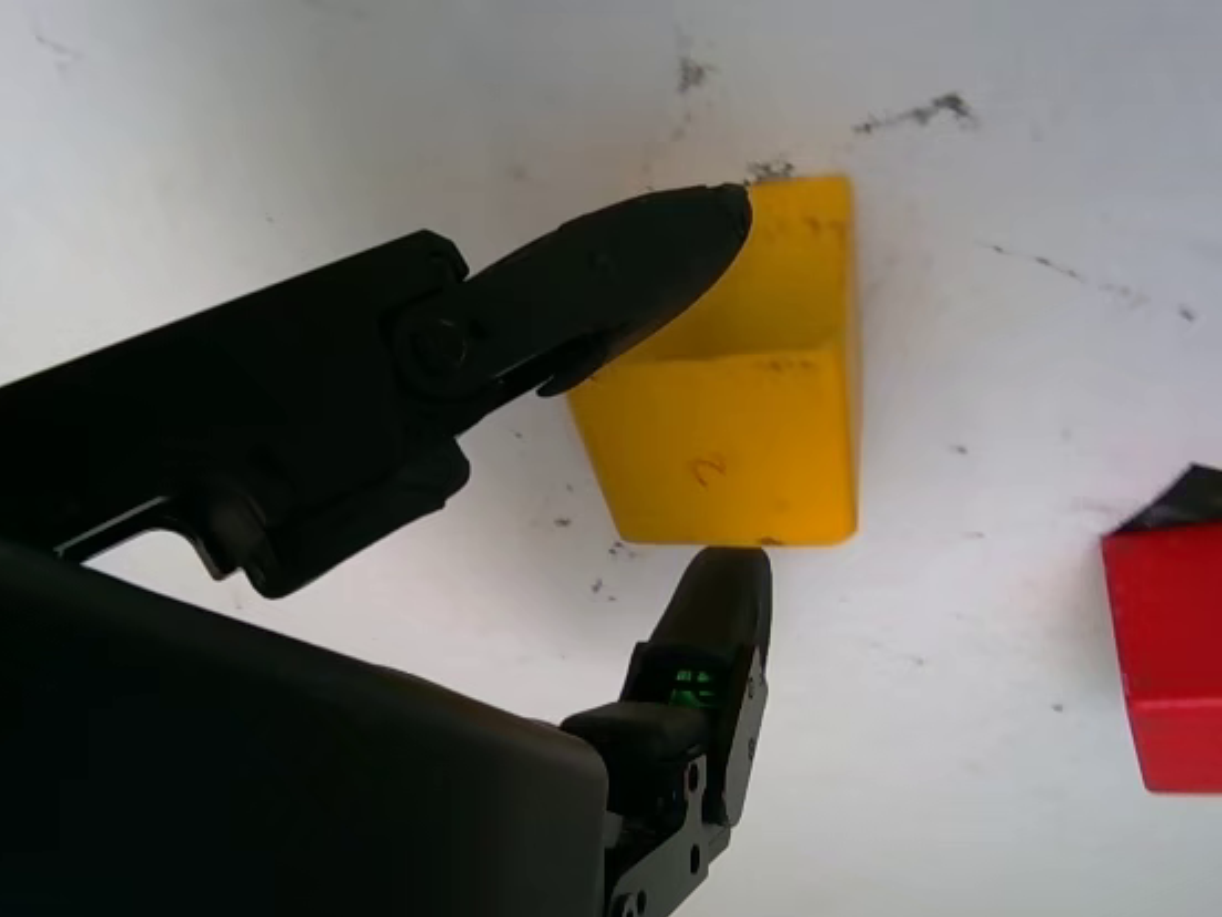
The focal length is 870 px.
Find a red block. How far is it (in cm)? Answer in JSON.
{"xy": [1165, 654], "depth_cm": 18.3}
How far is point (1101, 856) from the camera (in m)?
0.350
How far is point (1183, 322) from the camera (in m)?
0.161
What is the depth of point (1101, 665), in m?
0.249
